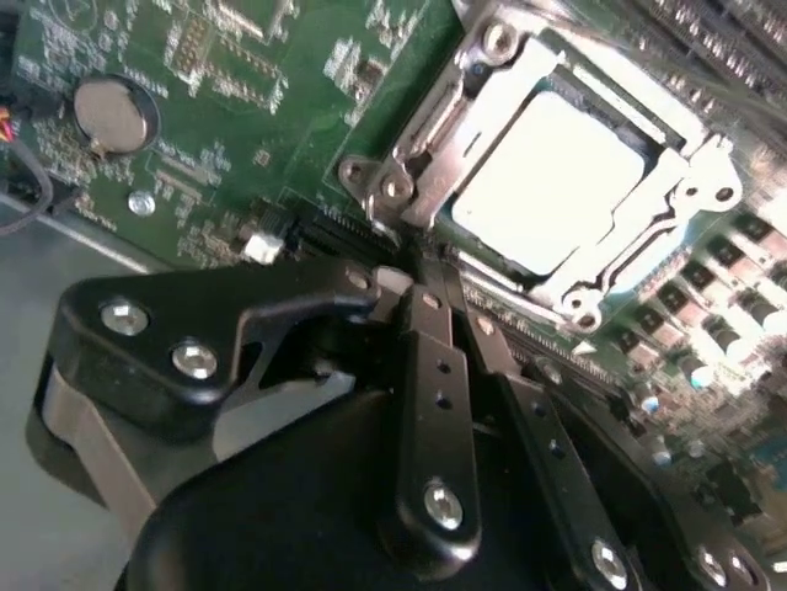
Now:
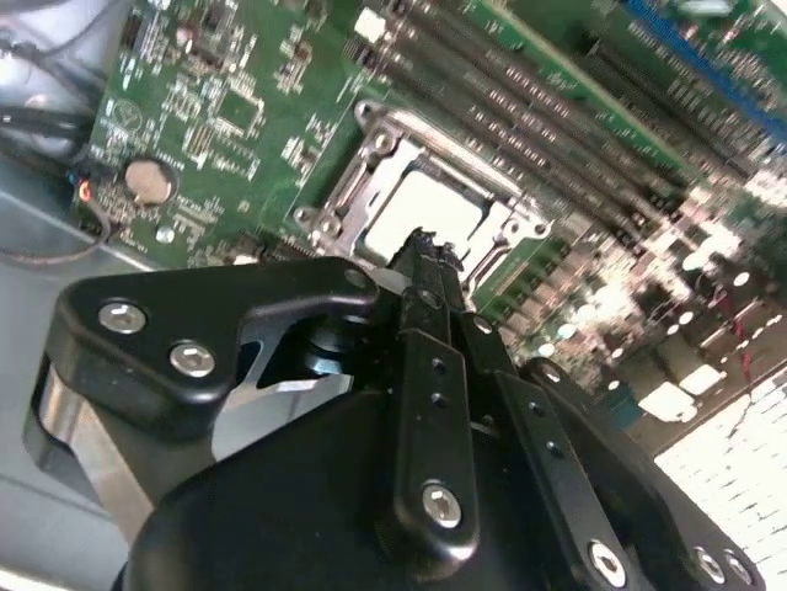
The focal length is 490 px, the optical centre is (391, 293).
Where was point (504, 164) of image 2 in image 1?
[685, 86]
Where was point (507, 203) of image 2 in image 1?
[681, 152]
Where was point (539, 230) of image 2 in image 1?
[722, 197]
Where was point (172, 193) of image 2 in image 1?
[151, 136]
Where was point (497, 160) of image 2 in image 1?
[675, 79]
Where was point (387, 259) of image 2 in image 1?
[479, 240]
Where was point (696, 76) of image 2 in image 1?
out of view
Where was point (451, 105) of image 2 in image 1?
out of view
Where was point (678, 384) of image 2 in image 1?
out of view
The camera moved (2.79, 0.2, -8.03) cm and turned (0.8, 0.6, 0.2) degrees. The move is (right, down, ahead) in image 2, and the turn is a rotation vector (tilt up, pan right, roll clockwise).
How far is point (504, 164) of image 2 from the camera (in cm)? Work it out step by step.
Same point in image 1: (685, 86)
Lens distortion: small
Without the rotation = (685, 86) rotated by (-0.8, -0.6, -0.2) degrees = (676, 94)
Parallax in x = 676 - 504 = 172 px
Pixels from centre = 676 - 391 = 285 px
Depth = (focal length * move right - pixels from centre * move ahead) / parallax = (490 * 2.79 - 285 * (-8.03)) / 172 = (1367.1 - (-2288.55)) / 172 = 3655.65 / 172 = 21.3 cm
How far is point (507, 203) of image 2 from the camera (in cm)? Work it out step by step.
Same point in image 1: (681, 152)
Lens distortion: small
Without the rotation = (681, 152) rotated by (-0.8, -0.6, -0.2) degrees = (673, 159)
Parallax in x = 673 - 507 = 166 px
Pixels from centre = 673 - 391 = 282 px
Depth = (focal length * move right - pixels from centre * move ahead) / parallax = (490 * 2.79 - 282 * (-8.03)) / 166 = (1367.1 - (-2264.46)) / 166 = 3631.56 / 166 = 21.9 cm
